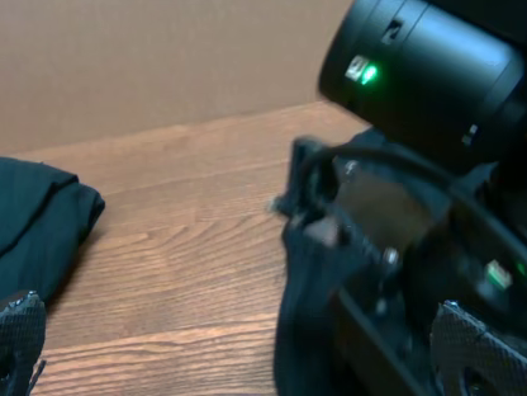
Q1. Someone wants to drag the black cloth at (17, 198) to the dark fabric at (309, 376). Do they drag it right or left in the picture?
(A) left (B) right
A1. (B) right

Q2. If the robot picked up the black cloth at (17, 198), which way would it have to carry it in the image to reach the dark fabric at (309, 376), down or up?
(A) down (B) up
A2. (A) down

